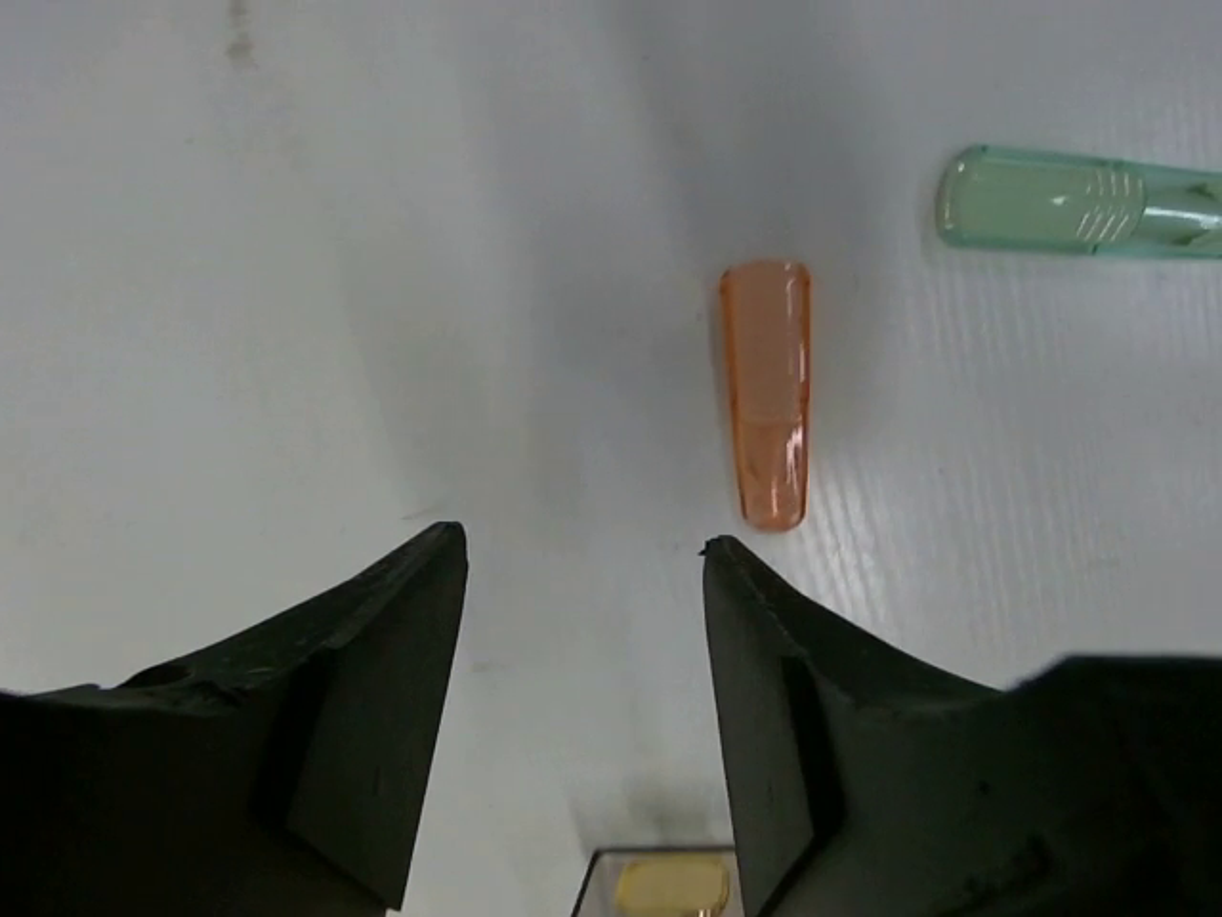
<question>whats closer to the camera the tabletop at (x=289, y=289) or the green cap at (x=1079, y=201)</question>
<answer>the green cap</answer>
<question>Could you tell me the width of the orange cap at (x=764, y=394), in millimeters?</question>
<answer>approx. 24 mm</answer>
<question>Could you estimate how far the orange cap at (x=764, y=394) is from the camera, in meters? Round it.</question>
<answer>approx. 0.23 m</answer>
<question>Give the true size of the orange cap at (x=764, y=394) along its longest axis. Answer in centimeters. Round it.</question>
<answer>approx. 8 cm</answer>
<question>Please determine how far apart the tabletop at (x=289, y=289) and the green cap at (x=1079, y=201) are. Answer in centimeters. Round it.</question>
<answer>approx. 25 cm</answer>
